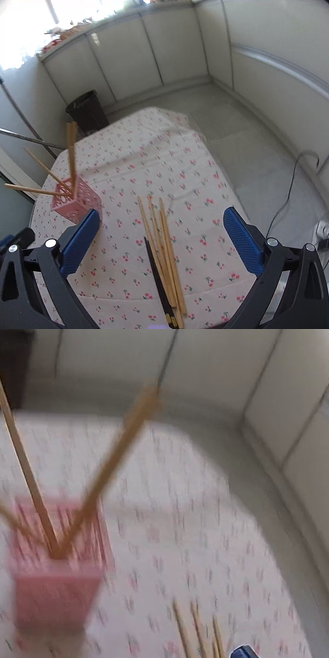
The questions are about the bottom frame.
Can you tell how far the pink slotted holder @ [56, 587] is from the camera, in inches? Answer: 8.5 inches.
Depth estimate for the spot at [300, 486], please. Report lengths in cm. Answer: 102.8 centimetres.
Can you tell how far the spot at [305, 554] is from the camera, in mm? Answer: 960 millimetres.
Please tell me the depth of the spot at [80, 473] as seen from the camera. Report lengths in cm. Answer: 43.9 centimetres.
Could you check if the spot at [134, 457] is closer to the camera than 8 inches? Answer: No.
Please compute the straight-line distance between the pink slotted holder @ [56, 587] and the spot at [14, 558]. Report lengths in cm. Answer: 3.7 centimetres.
